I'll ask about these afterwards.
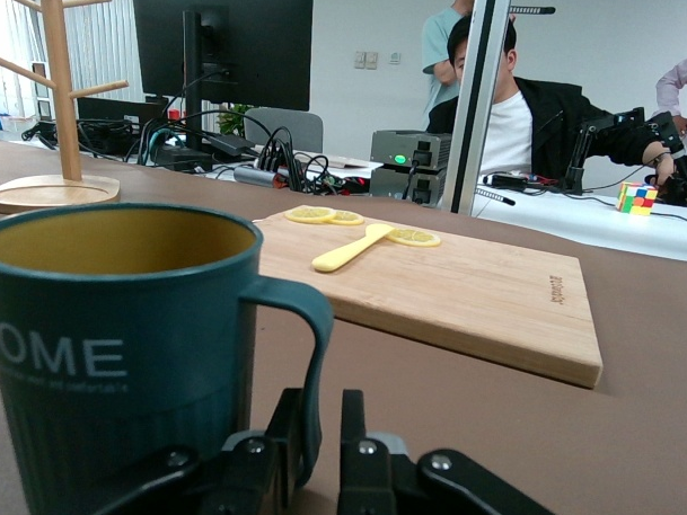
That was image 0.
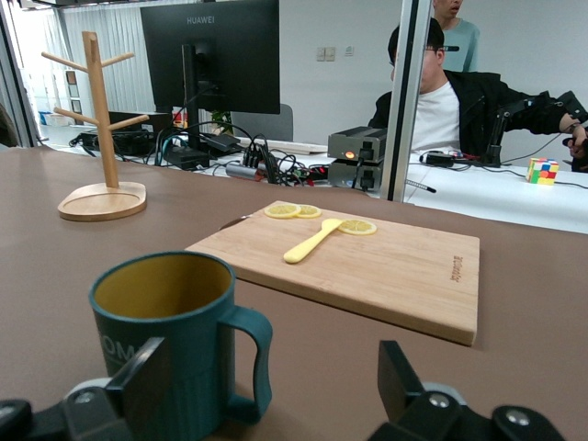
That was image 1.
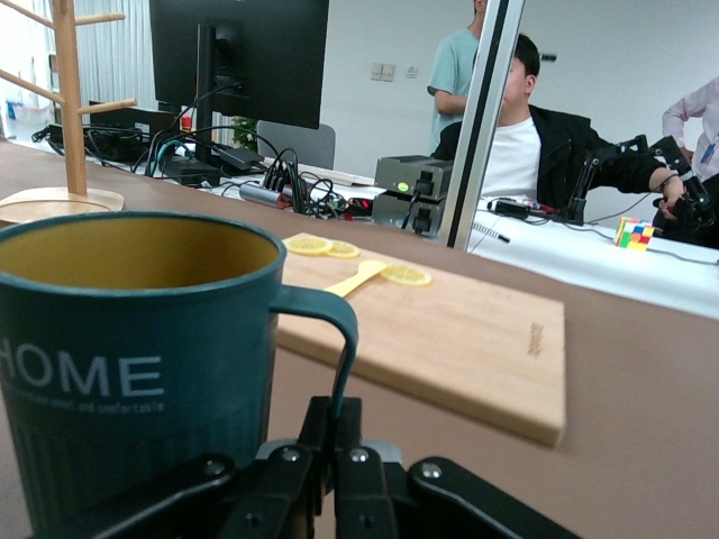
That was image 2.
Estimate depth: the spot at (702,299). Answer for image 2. The distance from the camera to the spot at (702,299) is 660 mm.
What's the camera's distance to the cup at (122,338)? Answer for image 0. The cup at (122,338) sits 104 mm from the camera.
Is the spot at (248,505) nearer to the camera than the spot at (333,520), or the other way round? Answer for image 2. Of the spot at (333,520) and the spot at (248,505), the camera is closer to the spot at (248,505).
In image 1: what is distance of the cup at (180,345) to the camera From where the picture was taken, the cup at (180,345) is about 184 mm away.
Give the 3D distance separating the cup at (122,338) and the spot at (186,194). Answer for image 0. The distance of the cup at (122,338) from the spot at (186,194) is about 596 mm.
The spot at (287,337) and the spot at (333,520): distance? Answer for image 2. Between the spot at (287,337) and the spot at (333,520), the distance is 153 mm.
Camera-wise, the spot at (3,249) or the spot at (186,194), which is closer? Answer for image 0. Looking at the spot at (3,249) and the spot at (186,194), what sits nearer the lens is the spot at (3,249).
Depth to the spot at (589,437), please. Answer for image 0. Measured from the camera, the spot at (589,437) is 210 mm away.
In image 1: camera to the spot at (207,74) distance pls The camera sees the spot at (207,74) at a depth of 1149 mm.
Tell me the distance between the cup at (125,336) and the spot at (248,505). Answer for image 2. The distance of the cup at (125,336) from the spot at (248,505) is about 44 mm.
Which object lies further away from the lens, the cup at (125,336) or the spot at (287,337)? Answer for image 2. Of the cup at (125,336) and the spot at (287,337), the one sitting further away is the spot at (287,337).
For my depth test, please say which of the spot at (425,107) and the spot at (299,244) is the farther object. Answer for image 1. Ranking the spot at (425,107) and the spot at (299,244) by depth, the farther comes out as the spot at (425,107).
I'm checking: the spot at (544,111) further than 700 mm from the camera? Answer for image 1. yes
